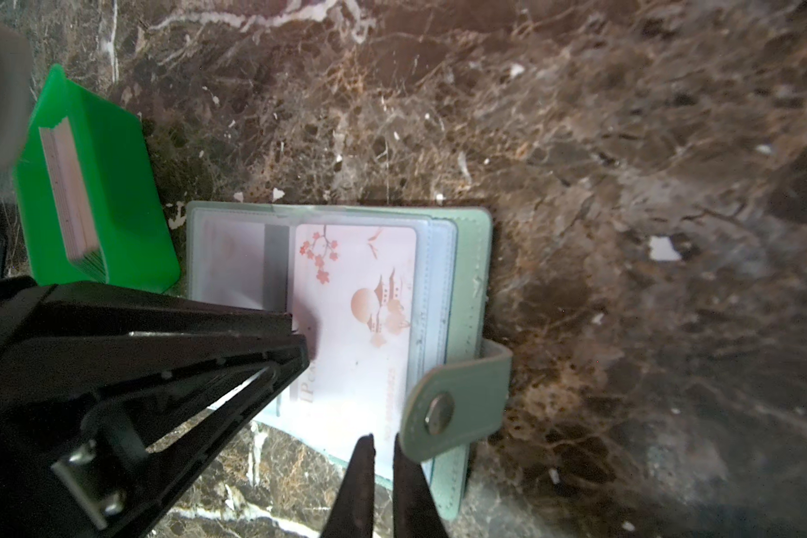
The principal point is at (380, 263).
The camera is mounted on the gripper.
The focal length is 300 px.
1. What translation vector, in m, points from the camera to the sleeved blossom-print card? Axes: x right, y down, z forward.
[-0.011, -0.001, 0.122]
